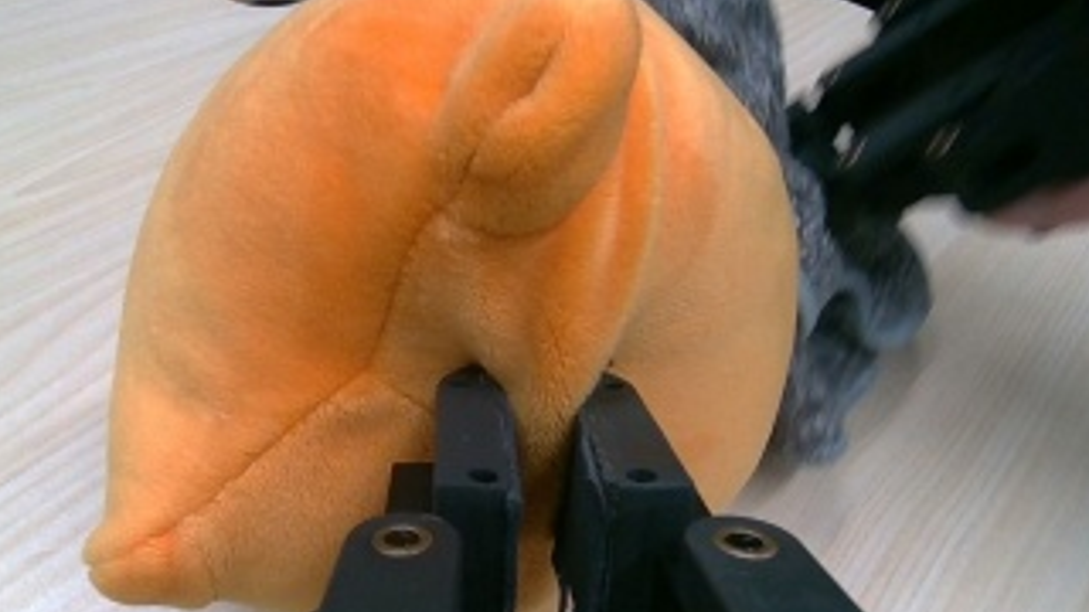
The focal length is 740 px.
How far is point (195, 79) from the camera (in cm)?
31.5
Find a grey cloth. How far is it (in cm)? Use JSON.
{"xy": [849, 307], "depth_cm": 19.3}
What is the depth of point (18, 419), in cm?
20.0
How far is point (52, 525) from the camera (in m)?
0.181
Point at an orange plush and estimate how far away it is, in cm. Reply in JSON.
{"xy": [427, 222], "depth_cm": 9.2}
